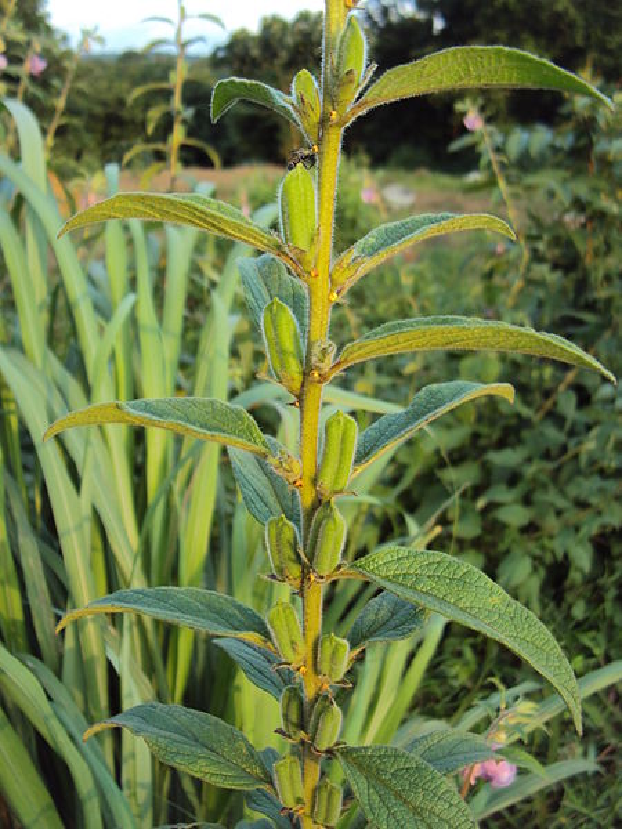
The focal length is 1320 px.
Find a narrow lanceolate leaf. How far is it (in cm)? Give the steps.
Position in the image: (462, 341)
Opposite edges: (349, 344), (614, 377)
Span in the image = sqrt((614 - 349)^2 + (377 - 344)^2) = 267 px
True span: about 6.7 cm
Depth = focal length * true span / span in the image = 1320 * 6.7 / 267 = 33.1 cm
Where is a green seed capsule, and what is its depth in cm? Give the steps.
Position in the image: (350, 62)
Opposite edges: (344, 111), (354, 15)
Span in the image = sqrt((354 - 344)^2 + (111 - 15)^2) = 97 px
True span: about 2.4 cm
Depth = focal length * true span / span in the image = 1320 * 2.4 / 97 = 32.7 cm
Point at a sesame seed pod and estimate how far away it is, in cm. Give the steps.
Position in the image: (284, 344)
Opposite edges: (274, 299), (295, 395)
Span in the image = sqrt((295 - 274)^2 + (395 - 299)^2) = 98 px
True span: about 2.6 cm
Depth = focal length * true span / span in the image = 1320 * 2.6 / 98 = 35.0 cm
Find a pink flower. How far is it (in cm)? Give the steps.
Position in the image: (492, 773)
Opposite edges: (465, 771), (514, 774)
Span in the image = sqrt((514 - 465)^2 + (774 - 771)^2) = 49 px
True span: about 2.1 cm
Depth = focal length * true span / span in the image = 1320 * 2.1 / 49 = 56.6 cm
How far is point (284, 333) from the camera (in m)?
0.346
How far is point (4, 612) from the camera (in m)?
0.605
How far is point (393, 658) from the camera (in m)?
0.639
